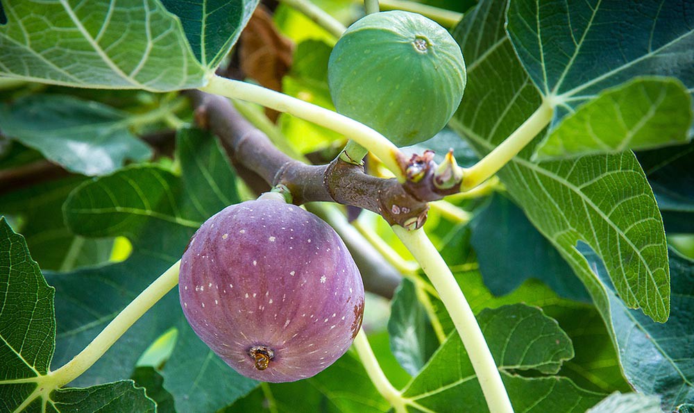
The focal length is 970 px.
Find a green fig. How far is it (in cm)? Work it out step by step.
Position in the image: (397, 75)
Endpoints: (336, 46), (458, 104)
Span in pixels = sqrt((458 - 336)^2 + (104 - 46)^2) = 135 px
Physical span ≈ 3.7 cm
Depth = focal length * physical span / span in pixels = 970 * 3.7 / 135 = 26.6 cm
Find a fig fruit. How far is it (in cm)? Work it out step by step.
Position in the image: (271, 291)
Endpoints: (200, 227), (343, 353)
Span in pixels = sqrt((343 - 200)^2 + (353 - 227)^2) = 191 px
Physical span ≈ 5.0 cm
Depth = focal length * physical span / span in pixels = 970 * 5.0 / 191 = 25.4 cm
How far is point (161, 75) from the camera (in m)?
0.28
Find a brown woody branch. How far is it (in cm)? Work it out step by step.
Position in the image: (320, 175)
Endpoints: (196, 119), (427, 209)
Span in pixels = sqrt((427 - 196)^2 + (209 - 119)^2) = 248 px
Physical span ≈ 7.2 cm
Depth = focal length * physical span / span in pixels = 970 * 7.2 / 248 = 28.2 cm
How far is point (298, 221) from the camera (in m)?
0.26
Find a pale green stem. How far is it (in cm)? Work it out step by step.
Position in the image: (311, 115)
Endpoints: (212, 76), (402, 155)
Span in pixels = sqrt((402 - 212)^2 + (155 - 76)^2) = 206 px
Physical span ≈ 5.6 cm
Depth = focal length * physical span / span in pixels = 970 * 5.6 / 206 = 26.4 cm
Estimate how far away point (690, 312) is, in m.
0.34
